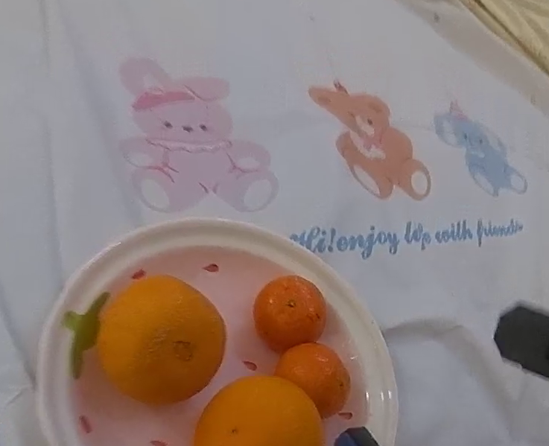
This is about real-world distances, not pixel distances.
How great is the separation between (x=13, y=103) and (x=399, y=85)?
0.40 meters

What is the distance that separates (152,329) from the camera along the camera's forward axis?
19.3cm

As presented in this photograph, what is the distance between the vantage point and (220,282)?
27.8cm

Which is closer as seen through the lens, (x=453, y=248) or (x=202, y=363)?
(x=202, y=363)

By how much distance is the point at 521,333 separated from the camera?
0.13m

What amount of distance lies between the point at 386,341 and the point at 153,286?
0.544 feet

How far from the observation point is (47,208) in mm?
255

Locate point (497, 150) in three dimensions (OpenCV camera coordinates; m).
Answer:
(0.275, -0.097, 0.509)

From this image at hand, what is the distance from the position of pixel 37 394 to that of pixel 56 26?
0.32 metres

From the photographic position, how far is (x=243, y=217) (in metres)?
0.32

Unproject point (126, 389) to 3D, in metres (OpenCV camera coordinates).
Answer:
(-0.067, 0.076, 0.193)

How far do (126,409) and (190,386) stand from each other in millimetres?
42

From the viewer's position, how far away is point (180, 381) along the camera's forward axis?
0.20 metres

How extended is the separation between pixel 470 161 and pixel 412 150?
3.34 inches

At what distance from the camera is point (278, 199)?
33.5cm

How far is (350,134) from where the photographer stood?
408 millimetres

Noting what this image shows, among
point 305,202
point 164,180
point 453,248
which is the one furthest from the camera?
point 453,248

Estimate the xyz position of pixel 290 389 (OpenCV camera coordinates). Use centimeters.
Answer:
(0.9, 7.4, 20.0)

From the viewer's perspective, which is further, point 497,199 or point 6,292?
point 497,199

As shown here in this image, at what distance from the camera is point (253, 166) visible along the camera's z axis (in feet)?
1.13

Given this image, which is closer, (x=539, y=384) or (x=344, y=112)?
(x=539, y=384)

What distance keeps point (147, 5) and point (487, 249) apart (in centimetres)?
39.8

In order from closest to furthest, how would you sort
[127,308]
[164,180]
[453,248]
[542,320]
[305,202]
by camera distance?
[542,320] → [127,308] → [164,180] → [305,202] → [453,248]
